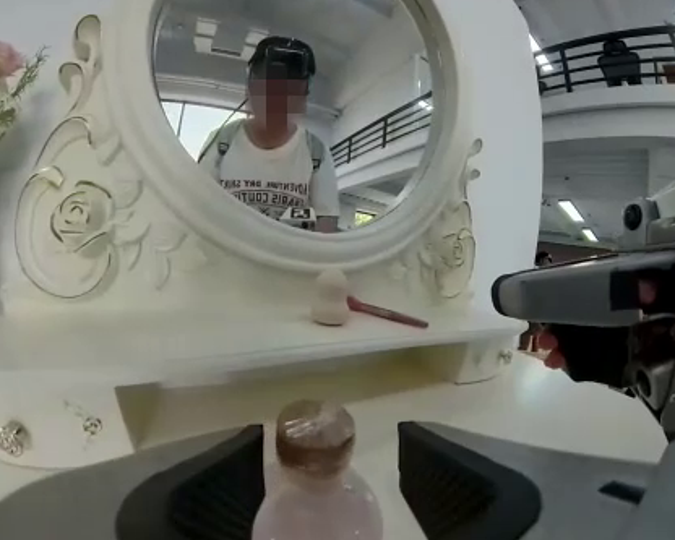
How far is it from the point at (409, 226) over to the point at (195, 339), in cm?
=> about 31.2 cm
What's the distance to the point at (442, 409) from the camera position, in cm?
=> about 25.7 cm
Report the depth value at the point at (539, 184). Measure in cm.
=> about 69.9 cm
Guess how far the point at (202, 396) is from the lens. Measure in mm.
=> about 227 mm
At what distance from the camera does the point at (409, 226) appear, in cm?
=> about 35.9 cm
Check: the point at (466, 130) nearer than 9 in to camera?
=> no
